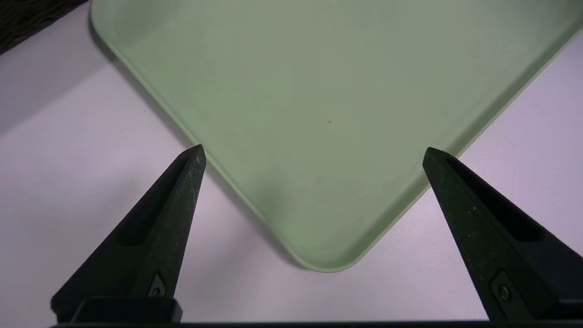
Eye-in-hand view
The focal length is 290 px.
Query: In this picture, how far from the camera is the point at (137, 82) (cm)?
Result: 21.7
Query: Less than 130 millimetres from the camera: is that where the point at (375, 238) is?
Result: no
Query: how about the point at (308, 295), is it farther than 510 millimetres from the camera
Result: no
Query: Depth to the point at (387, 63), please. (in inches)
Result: 9.6
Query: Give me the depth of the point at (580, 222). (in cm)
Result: 24.8
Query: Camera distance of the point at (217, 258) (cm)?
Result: 20.6
